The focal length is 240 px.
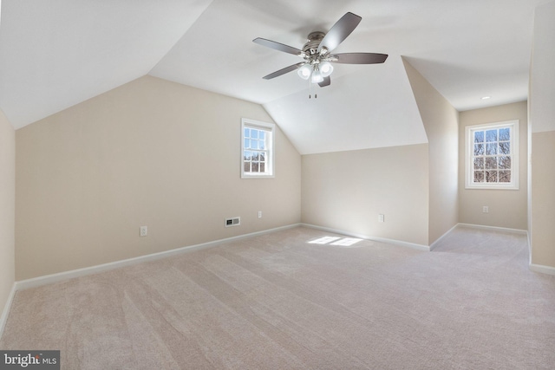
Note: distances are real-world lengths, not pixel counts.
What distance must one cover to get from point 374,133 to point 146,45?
3.41 m

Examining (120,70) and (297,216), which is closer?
(120,70)

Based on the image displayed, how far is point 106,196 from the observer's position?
2953mm

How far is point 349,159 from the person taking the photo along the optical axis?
183 inches

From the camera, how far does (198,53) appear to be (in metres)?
2.68

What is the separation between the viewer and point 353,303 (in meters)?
2.17

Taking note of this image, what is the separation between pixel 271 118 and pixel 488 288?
413 cm

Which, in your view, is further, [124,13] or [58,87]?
[58,87]

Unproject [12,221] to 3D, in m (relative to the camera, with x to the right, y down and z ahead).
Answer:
(-2.59, 0.36, 2.34)

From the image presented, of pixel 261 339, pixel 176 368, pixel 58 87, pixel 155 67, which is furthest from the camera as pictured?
pixel 155 67

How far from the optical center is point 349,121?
13.4 ft

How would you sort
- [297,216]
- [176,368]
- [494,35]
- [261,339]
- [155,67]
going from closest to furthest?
[176,368], [261,339], [494,35], [155,67], [297,216]

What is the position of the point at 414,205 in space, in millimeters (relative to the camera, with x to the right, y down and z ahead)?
(2192, 332, 3816)

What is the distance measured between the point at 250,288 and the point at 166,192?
1918 millimetres

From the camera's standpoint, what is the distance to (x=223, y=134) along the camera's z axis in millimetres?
4102

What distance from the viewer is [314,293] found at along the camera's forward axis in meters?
2.37

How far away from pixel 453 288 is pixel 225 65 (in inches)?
141

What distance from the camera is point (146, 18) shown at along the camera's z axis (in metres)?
1.70

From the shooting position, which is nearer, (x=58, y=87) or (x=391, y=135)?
(x=58, y=87)

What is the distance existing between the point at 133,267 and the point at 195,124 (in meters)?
2.19

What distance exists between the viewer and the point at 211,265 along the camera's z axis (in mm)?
3105

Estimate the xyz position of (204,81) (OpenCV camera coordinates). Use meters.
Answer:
(-1.07, -1.51, 3.50)

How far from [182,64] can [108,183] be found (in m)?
1.73
